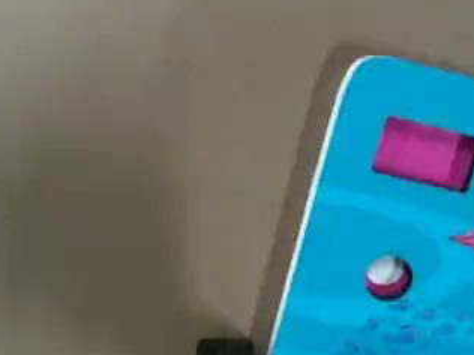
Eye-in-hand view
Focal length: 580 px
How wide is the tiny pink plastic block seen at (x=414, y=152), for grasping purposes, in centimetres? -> roughly 1.3 cm
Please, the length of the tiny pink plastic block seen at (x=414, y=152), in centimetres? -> roughly 2.4 cm
